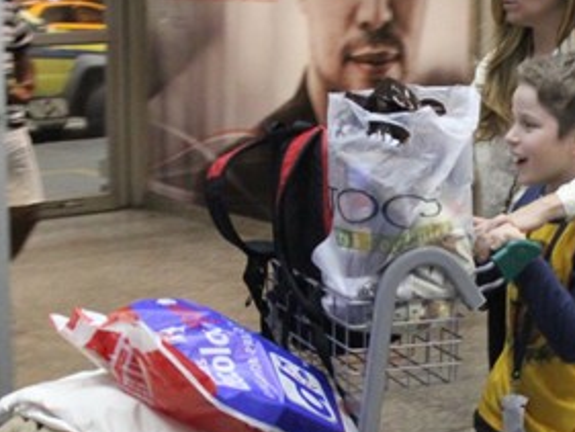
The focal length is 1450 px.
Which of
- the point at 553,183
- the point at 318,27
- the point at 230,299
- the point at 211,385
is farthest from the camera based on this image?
the point at 318,27

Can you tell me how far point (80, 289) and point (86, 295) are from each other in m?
0.15

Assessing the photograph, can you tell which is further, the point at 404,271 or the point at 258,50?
the point at 258,50

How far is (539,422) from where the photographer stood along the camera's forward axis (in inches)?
125

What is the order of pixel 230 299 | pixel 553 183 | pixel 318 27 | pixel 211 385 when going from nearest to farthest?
pixel 211 385, pixel 553 183, pixel 230 299, pixel 318 27

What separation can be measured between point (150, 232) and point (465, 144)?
24.0 ft

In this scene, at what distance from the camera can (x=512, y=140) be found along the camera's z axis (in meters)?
3.10

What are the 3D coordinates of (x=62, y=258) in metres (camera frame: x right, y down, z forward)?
(-1.37, 0.26, 8.96)

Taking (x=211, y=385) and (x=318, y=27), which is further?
(x=318, y=27)

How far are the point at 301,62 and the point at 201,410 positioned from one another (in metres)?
7.43

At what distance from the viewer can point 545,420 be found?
317 centimetres

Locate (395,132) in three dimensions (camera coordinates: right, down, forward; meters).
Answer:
(0.20, -0.15, 2.69)

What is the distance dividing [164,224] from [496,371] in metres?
7.02

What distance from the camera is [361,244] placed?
270 cm

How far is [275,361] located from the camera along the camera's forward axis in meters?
2.72

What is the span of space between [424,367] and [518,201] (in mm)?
744

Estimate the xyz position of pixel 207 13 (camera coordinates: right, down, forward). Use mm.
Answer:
(-563, -1434, 10431)

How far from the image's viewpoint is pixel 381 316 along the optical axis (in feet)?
8.59

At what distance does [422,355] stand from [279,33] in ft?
23.1

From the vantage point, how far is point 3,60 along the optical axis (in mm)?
4115

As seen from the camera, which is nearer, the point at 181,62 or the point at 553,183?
the point at 553,183

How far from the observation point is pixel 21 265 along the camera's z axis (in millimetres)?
8736

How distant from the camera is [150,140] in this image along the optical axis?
35.8 ft
